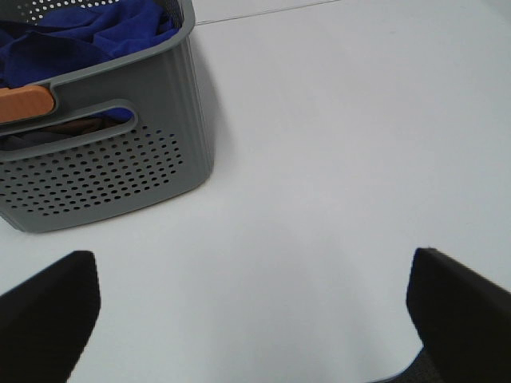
Measured at the fingertips, my distance to the basket located at x=104, y=171 is 29.5 centimetres.
